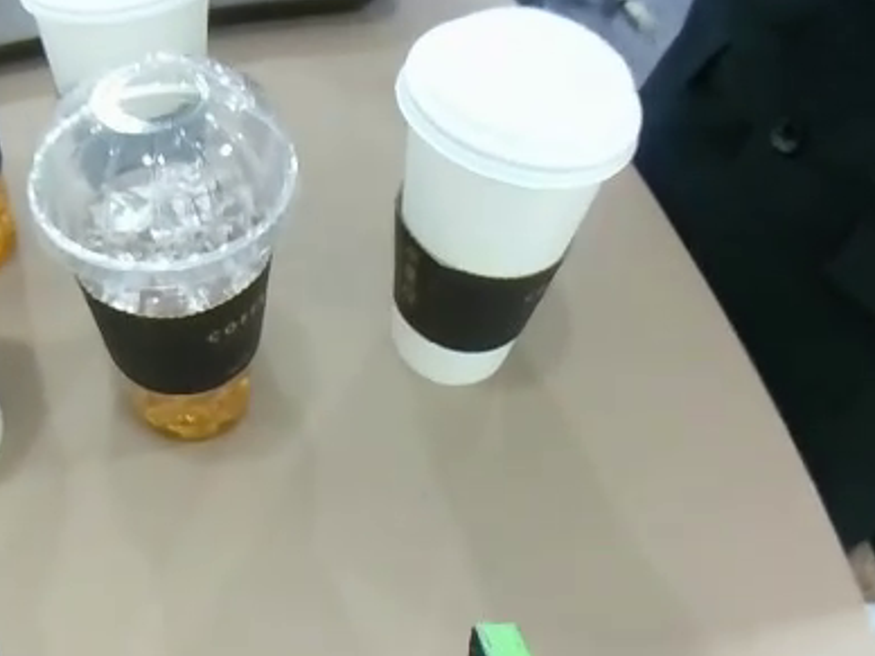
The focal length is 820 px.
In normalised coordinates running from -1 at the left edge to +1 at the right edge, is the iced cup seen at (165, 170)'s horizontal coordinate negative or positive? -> negative
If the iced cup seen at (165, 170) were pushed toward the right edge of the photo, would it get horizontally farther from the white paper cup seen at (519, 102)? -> no
